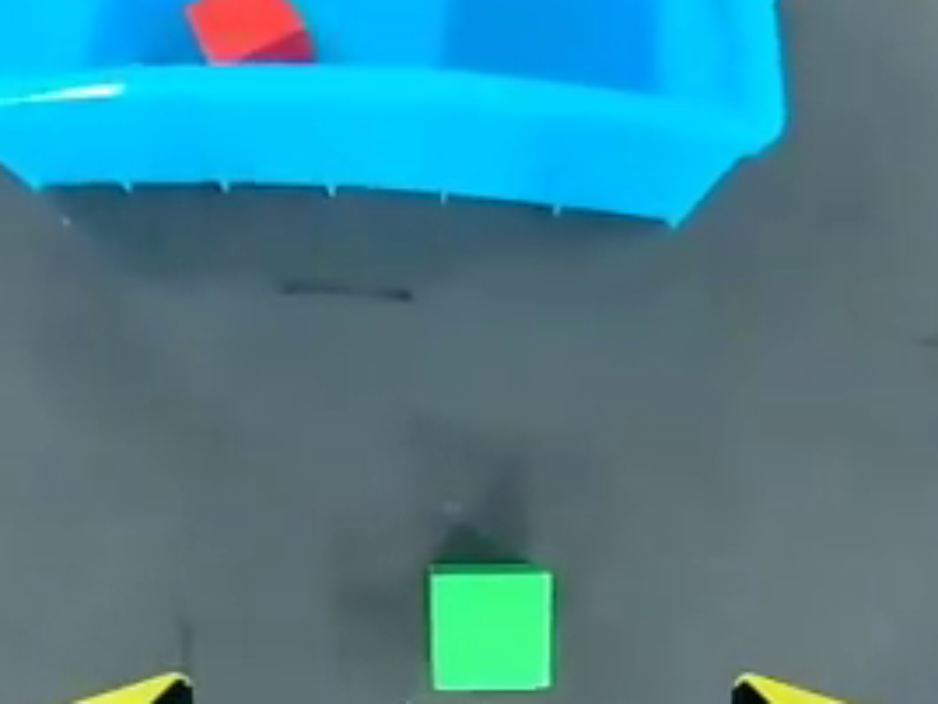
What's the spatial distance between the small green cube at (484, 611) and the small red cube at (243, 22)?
17.6 centimetres
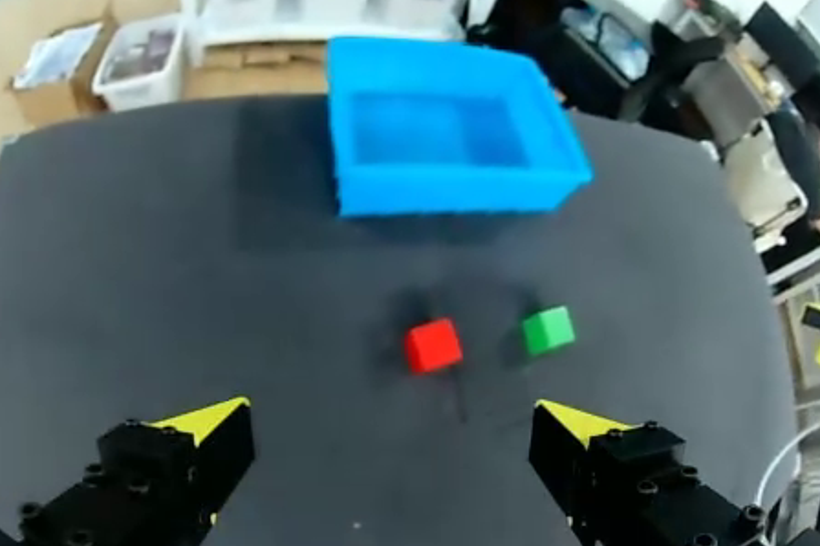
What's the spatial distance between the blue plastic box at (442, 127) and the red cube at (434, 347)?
23.6 centimetres
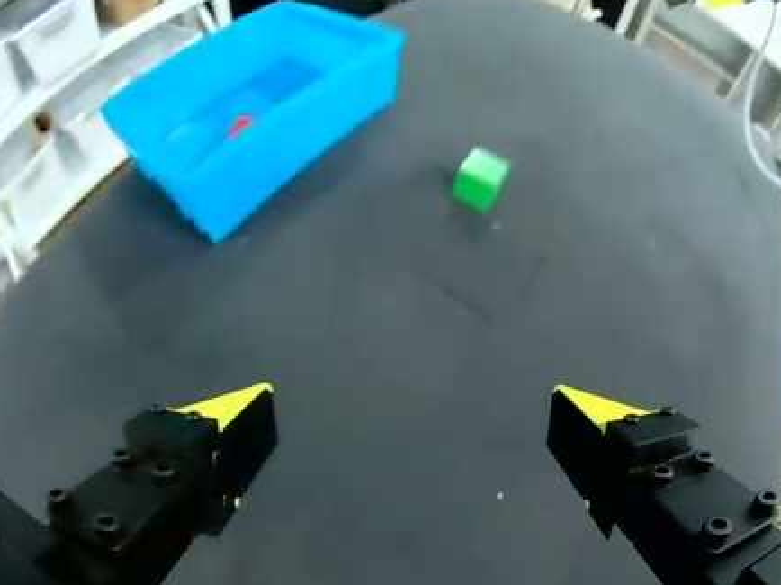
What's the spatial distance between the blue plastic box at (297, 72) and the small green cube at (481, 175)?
24.2 centimetres
